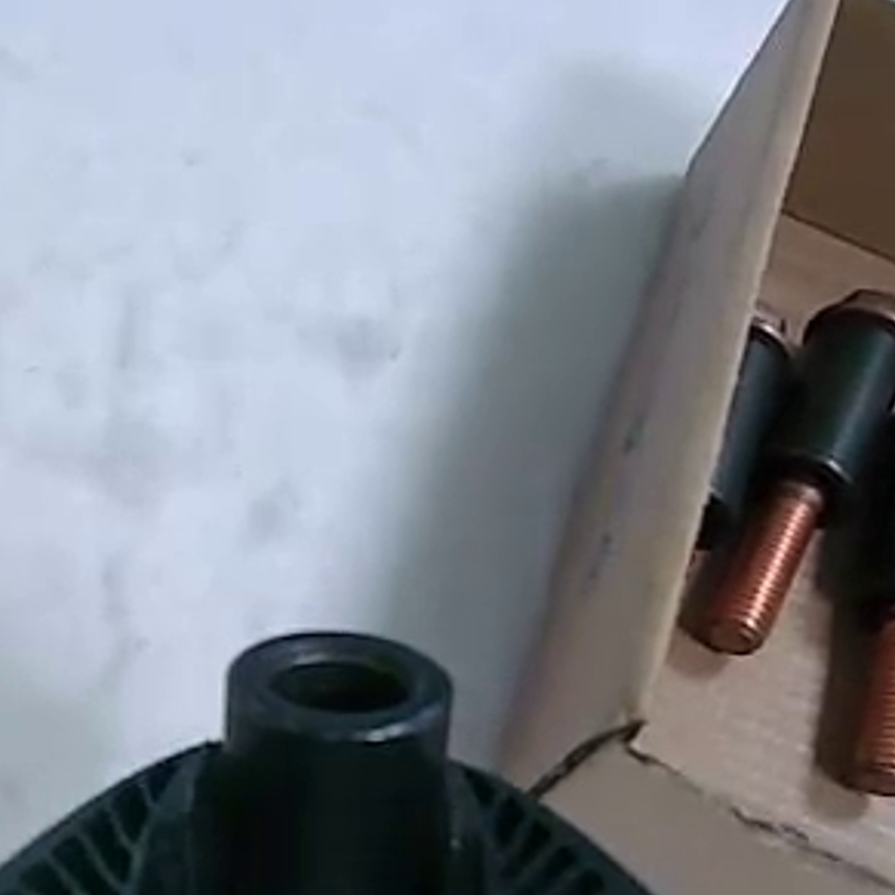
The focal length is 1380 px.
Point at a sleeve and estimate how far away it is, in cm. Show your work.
Position in the image: (333, 890)
Edge pixels: (204, 861), (447, 861)
Apparent size = 447 − 204 = 243 px
Physical size ≈ 2.2 cm
Distance = focal length × physical size / apparent size = 1380 × 2.2 / 243 = 12.5 cm
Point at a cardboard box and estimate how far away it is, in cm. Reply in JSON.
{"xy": [650, 539], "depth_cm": 17.3}
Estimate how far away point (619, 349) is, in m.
0.24
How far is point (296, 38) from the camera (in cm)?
26.3
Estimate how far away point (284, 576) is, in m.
0.21
